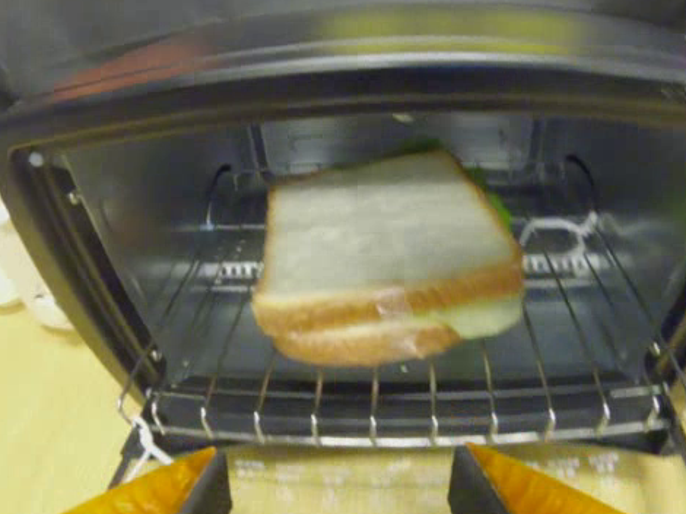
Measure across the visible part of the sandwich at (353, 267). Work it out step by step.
Actual size ≈ 10.4 cm
Opposite edges: (256, 289), (511, 234)
Apparent size = sqrt((511 - 256)^2 + (289 - 234)^2) = 261 px
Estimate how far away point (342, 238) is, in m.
0.195
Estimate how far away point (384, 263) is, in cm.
18.1
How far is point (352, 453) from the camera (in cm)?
22.9
